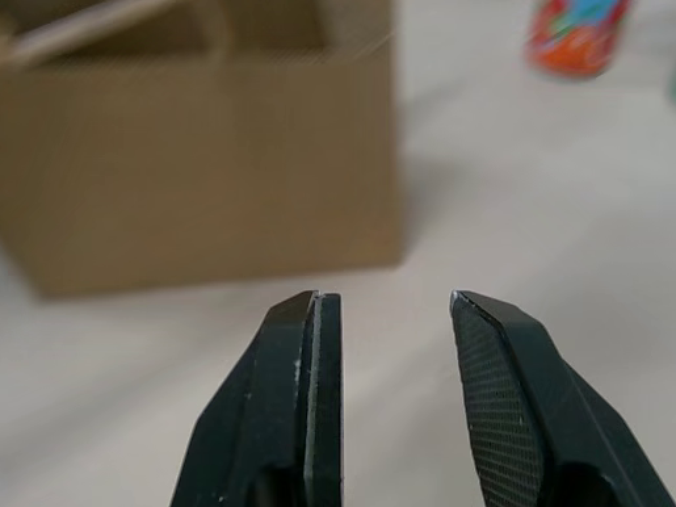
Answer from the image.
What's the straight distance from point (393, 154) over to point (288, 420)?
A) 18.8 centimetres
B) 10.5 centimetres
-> A)
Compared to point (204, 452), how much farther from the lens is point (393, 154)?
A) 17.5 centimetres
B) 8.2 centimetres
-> A)
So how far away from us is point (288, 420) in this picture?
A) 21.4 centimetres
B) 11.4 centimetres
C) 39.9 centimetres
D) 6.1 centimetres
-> D)
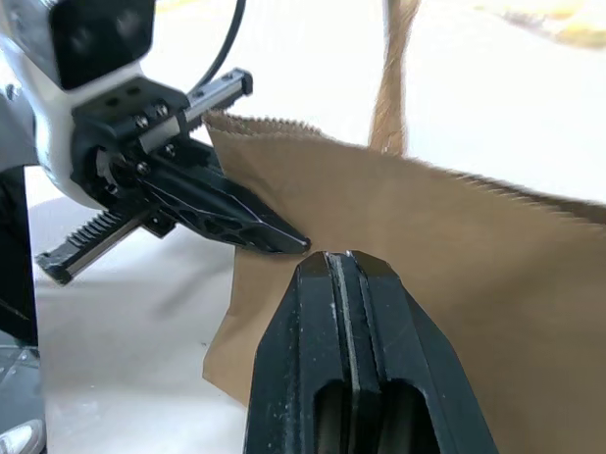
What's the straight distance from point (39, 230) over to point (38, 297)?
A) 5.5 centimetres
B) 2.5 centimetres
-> A)
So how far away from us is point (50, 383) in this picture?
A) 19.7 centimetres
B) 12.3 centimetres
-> A)
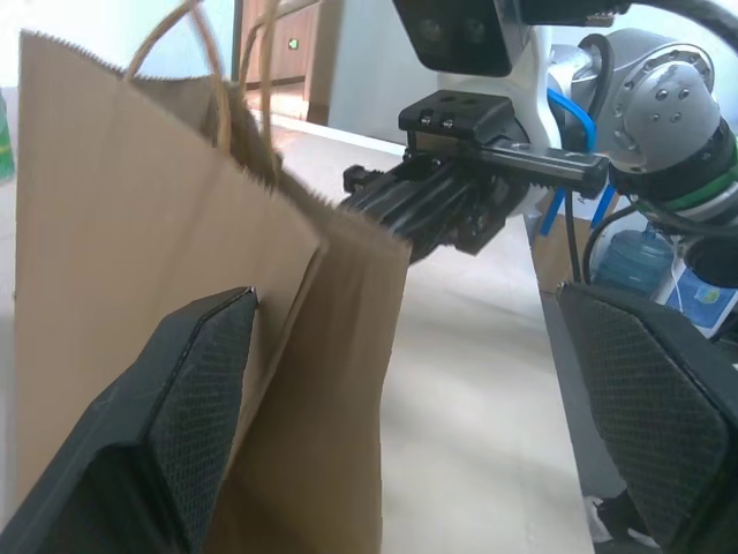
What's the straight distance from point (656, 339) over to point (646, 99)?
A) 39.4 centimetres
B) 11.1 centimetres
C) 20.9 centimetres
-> C)
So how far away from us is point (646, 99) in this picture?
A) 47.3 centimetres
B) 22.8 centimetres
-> B)
